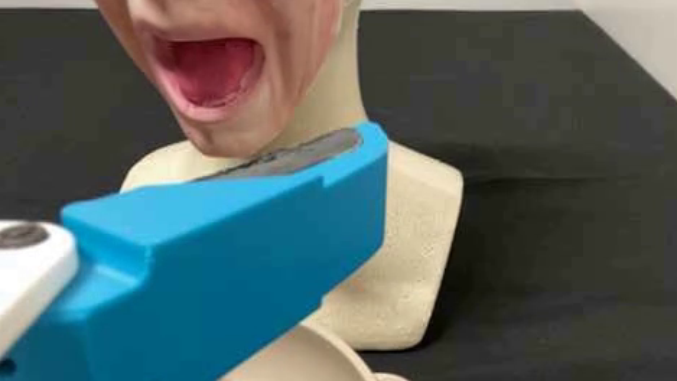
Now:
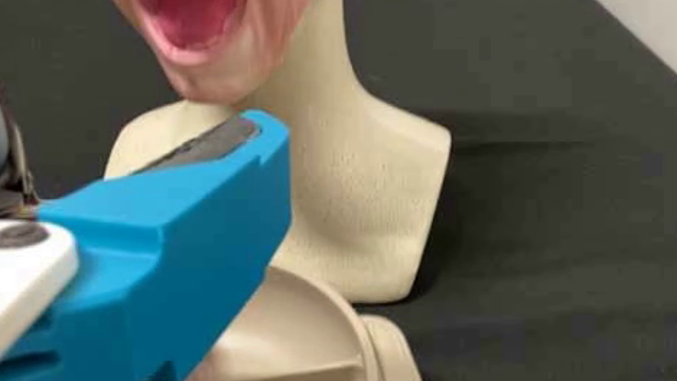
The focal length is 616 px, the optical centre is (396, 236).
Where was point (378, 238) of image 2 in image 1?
[390, 285]
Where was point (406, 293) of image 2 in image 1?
[417, 341]
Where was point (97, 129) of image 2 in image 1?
[102, 161]
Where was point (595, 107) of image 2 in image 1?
[602, 141]
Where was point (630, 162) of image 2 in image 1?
[639, 200]
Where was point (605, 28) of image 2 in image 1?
[609, 58]
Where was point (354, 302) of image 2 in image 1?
[363, 351]
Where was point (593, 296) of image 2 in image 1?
[609, 344]
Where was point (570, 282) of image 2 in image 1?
[585, 328]
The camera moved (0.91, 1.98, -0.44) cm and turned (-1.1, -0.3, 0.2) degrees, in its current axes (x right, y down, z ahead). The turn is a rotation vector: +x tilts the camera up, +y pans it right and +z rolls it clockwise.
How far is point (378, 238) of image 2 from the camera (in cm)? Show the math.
Same point in image 1: (390, 285)
Lens distortion: small
Corrected for the turn = (390, 285) rotated by (1.1, 0.3, -0.2) degrees = (393, 273)
Disparity in y = 273 - 238 = 35 px
Pixels from centre = 273 - 236 = 37 px
Depth = (focal length * move down - pixels from centre * move ahead) / disparity = (616 * 1.98 - 37 * (-0.44)) / 35 = (1219.68 - (-16.28)) / 35 = 1235.96 / 35 = 35.3 cm
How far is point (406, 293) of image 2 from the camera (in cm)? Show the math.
Same point in image 1: (417, 341)
Lens distortion: small
Corrected for the turn = (417, 341) rotated by (1.1, 0.3, -0.2) degrees = (421, 329)
Disparity in y = 329 - 293 = 36 px
Pixels from centre = 329 - 236 = 93 px
Depth = (focal length * move down - pixels from centre * move ahead) / disparity = (616 * 1.98 - 93 * (-0.44)) / 36 = (1219.68 - (-40.92)) / 36 = 1260.6 / 36 = 35.0 cm
